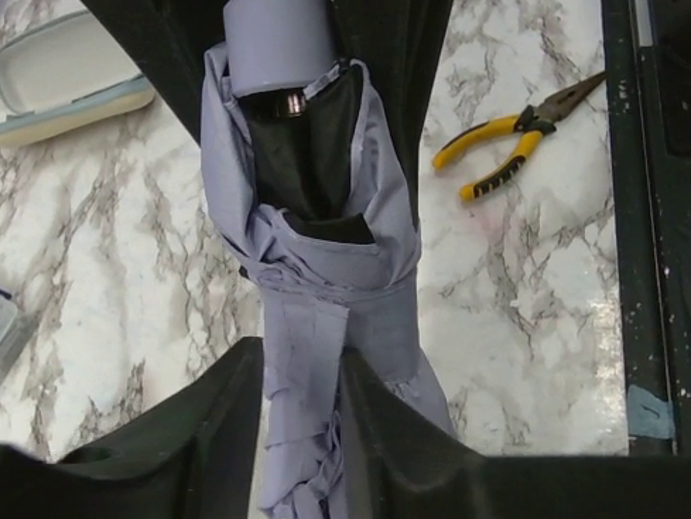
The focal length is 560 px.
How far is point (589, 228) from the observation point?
0.435 metres

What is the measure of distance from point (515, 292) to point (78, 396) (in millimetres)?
376

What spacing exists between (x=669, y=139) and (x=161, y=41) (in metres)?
0.434

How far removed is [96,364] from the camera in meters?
0.474

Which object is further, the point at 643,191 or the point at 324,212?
the point at 643,191

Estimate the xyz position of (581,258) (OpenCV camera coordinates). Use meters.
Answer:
(0.178, 0.000, 0.426)

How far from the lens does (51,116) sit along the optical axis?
1.800 ft

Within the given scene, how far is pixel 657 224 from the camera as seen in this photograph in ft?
1.394

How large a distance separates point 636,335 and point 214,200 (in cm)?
35.2

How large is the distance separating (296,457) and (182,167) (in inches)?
17.19

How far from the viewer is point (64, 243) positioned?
0.537 meters

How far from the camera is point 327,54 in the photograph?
0.136m

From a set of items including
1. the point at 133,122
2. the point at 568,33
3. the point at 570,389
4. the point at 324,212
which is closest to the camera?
the point at 324,212

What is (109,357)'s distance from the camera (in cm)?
47.4

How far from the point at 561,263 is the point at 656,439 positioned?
137 mm

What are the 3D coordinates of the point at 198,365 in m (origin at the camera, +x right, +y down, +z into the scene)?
(-0.123, 0.089, 0.454)

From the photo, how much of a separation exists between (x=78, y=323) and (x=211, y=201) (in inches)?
16.19

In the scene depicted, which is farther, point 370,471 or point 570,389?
point 570,389

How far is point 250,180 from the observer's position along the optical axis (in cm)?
14.5

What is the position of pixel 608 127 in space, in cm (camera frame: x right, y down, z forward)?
(21.4, -10.7, 46.7)

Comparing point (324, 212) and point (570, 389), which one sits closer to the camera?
point (324, 212)

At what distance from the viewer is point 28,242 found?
0.548 m

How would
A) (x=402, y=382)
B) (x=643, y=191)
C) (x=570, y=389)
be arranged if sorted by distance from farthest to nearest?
(x=643, y=191) → (x=570, y=389) → (x=402, y=382)
